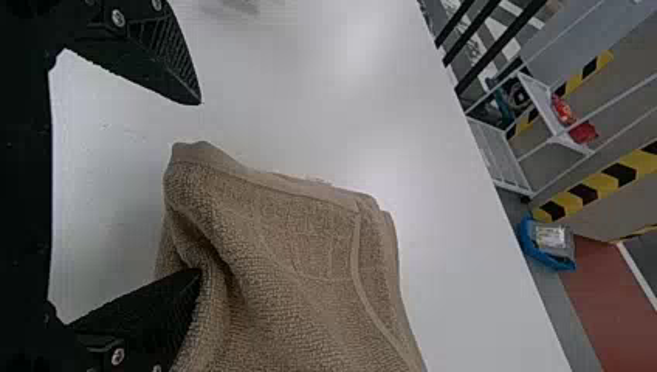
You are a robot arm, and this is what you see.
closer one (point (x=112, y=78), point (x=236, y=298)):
point (x=236, y=298)
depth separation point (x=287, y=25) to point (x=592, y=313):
132 cm
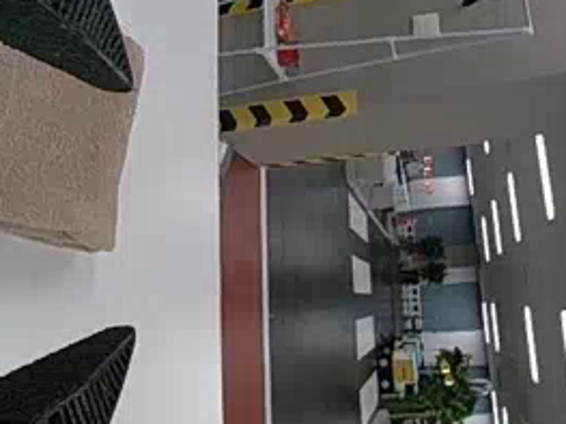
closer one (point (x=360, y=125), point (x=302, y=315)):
point (x=360, y=125)
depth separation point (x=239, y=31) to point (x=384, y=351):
622 cm
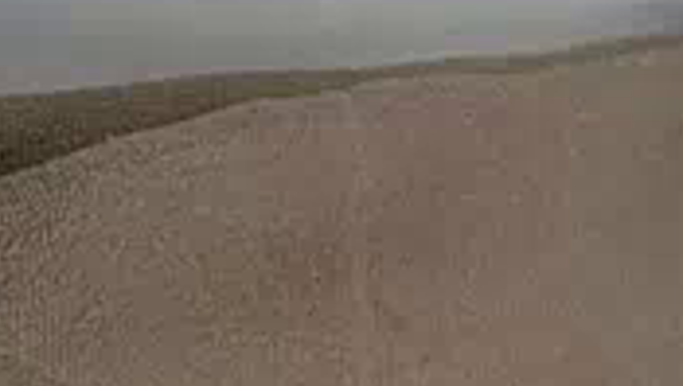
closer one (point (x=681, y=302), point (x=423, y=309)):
point (x=423, y=309)
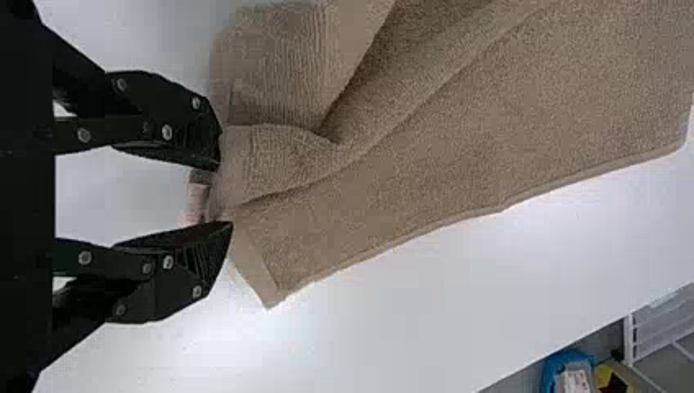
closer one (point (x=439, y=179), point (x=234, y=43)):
point (x=234, y=43)
